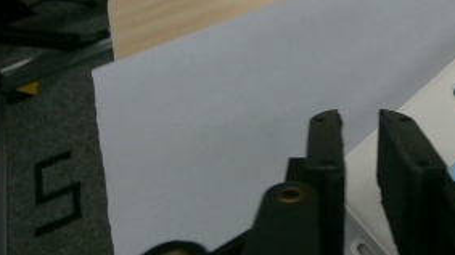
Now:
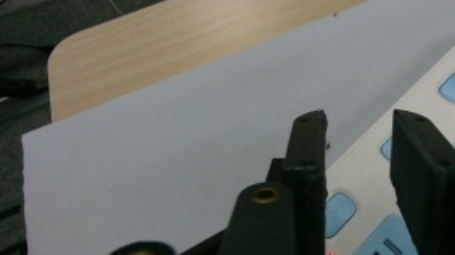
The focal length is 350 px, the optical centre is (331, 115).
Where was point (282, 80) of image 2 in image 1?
[342, 25]
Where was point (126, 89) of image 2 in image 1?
[183, 31]
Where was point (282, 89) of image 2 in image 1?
[342, 33]
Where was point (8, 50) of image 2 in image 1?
[54, 4]
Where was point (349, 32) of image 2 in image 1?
out of view
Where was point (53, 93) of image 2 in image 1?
[115, 34]
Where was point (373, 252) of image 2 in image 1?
hidden
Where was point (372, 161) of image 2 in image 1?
[444, 103]
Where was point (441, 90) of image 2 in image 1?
out of view
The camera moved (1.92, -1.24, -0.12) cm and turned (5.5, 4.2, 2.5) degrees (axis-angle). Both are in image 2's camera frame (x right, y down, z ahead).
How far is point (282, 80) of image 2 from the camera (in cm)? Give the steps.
Same point in image 1: (342, 25)
Lens distortion: small
With the camera's turn undone = (342, 25) rotated by (-5.5, -4.2, -2.5) degrees = (313, 60)
Parallax in x = 313 - 282 = 31 px
Pixels from centre = 313 - 331 = -18 px
Depth = (focal length * move right - pixels from centre * move ahead) / parallax = (350 * 1.92 - (-18) * (-0.12)) / 31 = (672 - 2.16) / 31 = 669.84 / 31 = 21.6 cm
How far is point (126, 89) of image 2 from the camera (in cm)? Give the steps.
Same point in image 1: (183, 31)
Lens distortion: small
With the camera's turn undone = (183, 31) rotated by (-5.5, -4.2, -2.5) degrees = (152, 71)
Parallax in x = 152 - 126 = 26 px
Pixels from centre = 152 - 331 = -179 px
Depth = (focal length * move right - pixels from centre * move ahead) / parallax = (350 * 1.92 - (-179) * (-0.12)) / 26 = (672 - 21.48) / 26 = 650.52 / 26 = 25.0 cm
